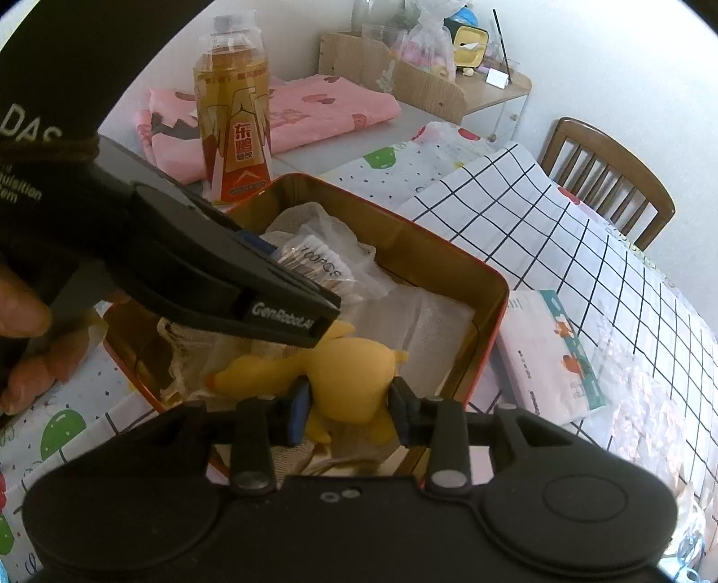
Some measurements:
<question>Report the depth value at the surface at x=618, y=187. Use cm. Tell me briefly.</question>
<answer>From where the picture was taken, the surface at x=618, y=187 is about 72.2 cm away.</answer>
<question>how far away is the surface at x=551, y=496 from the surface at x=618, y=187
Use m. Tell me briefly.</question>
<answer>The straight-line distance between the surface at x=618, y=187 and the surface at x=551, y=496 is 1.094 m.</answer>
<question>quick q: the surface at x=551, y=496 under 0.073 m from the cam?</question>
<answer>yes</answer>
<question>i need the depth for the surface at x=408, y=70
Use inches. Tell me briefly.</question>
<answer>The camera sees the surface at x=408, y=70 at a depth of 18.7 in.</answer>
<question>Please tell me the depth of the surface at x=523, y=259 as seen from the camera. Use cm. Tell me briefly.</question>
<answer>Along the camera's viewing axis, the surface at x=523, y=259 is 30.5 cm out.</answer>
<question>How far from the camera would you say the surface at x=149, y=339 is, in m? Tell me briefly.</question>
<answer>The range from the camera to the surface at x=149, y=339 is 0.186 m.</answer>
